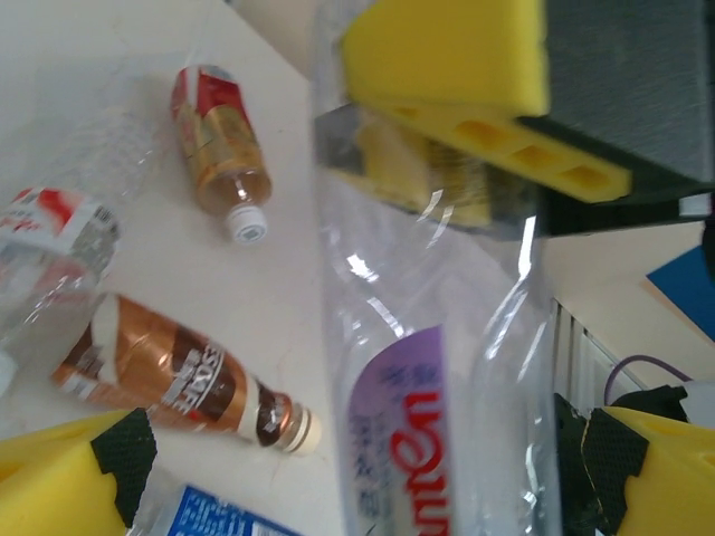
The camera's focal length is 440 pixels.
Say whether the arm needs to shift left or right to align with the brown-label bottle located at (168, 374).
A. left B. right
A
The red-label bottle located at (218, 151): nearer than 60 centimetres to the end effector's fingertips?
A. Yes B. No
A
Give the along-axis distance from the fingertip plane to the brown-label bottle located at (168, 374).
A. 5.5 centimetres B. 12.1 centimetres
B
